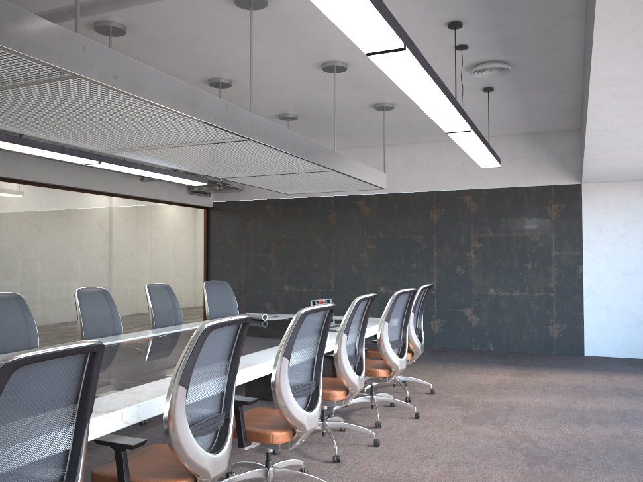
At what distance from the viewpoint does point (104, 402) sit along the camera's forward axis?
273 cm

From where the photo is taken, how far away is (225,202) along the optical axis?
36.7ft

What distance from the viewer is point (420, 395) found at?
610cm

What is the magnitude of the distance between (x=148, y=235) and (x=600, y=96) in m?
7.53

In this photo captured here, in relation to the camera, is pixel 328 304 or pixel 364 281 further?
pixel 364 281

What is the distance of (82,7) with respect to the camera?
4056 mm

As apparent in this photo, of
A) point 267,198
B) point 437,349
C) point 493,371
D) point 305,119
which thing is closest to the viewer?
point 493,371

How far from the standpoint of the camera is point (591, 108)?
437 cm

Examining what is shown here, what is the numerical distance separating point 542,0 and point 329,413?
3.88m

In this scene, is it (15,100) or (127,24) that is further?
(127,24)

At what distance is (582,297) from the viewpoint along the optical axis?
8.65 m

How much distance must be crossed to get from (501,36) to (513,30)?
0.48 ft

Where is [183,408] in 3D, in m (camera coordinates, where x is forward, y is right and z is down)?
(2.48, -0.58, 0.71)

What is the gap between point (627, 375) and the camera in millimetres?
7099

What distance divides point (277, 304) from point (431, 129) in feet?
13.8

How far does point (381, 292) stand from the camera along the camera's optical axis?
989cm

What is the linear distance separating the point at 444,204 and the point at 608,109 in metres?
5.12

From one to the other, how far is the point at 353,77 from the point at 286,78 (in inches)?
28.0

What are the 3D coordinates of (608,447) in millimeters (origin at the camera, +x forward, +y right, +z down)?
(4390, 2161, 1551)

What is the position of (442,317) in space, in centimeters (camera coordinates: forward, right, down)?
(947, 195, 124)

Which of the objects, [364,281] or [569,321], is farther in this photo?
[364,281]

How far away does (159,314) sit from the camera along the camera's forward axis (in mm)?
6181

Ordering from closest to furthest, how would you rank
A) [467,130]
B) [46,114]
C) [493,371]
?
[46,114] < [467,130] < [493,371]
